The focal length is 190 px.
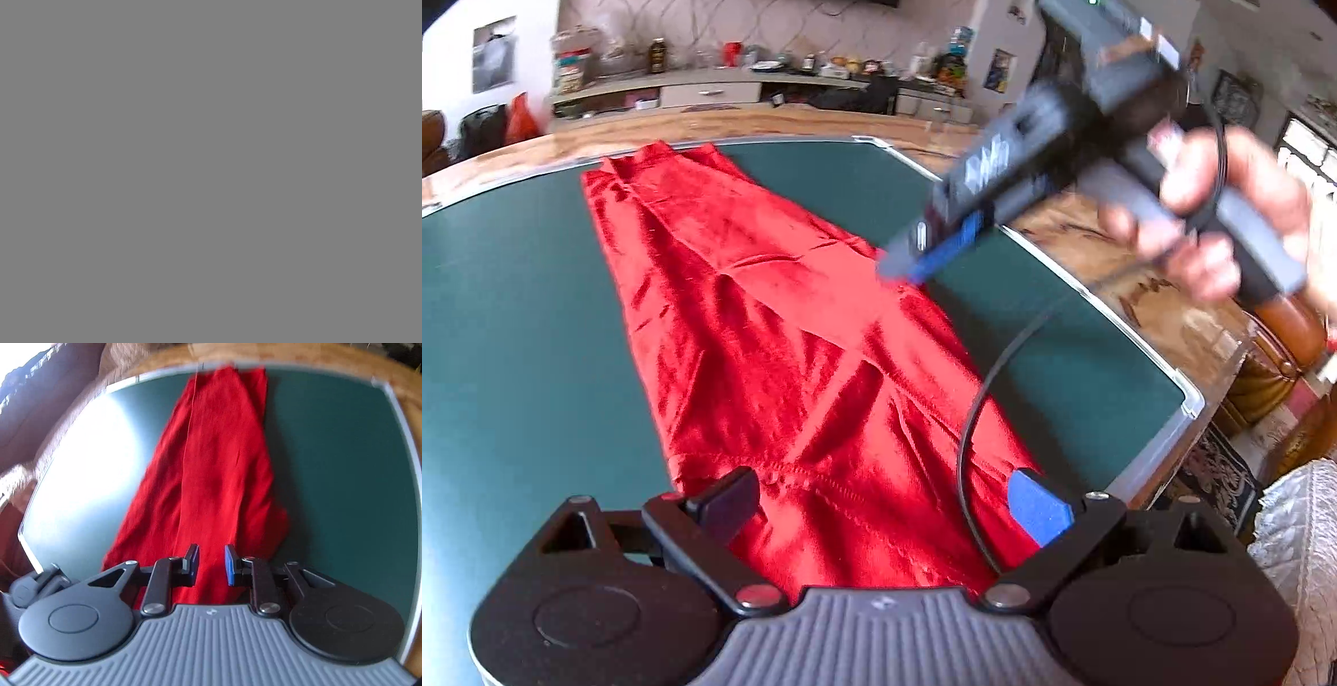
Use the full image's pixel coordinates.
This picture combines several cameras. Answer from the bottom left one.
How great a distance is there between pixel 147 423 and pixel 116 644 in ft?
1.267

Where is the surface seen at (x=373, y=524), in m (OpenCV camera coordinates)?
(0.190, 0.022, 0.175)

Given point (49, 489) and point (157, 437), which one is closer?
point (157, 437)

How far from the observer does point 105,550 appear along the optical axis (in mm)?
259

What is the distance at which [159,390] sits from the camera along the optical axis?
402 millimetres

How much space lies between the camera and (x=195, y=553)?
109 millimetres

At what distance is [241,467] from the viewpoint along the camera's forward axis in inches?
8.87

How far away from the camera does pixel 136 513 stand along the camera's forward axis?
24.2cm

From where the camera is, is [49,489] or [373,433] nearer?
[373,433]

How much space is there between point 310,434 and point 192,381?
27.1cm

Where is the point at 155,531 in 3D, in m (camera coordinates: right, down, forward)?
(-0.069, 0.031, 0.233)

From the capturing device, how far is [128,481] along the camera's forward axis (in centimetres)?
30.0

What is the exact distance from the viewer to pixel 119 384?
1.688 ft

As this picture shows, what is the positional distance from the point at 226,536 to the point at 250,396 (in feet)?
0.803

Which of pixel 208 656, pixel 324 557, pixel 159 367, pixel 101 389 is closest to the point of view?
pixel 208 656

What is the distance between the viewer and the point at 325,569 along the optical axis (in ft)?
0.575

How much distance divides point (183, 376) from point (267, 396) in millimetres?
233
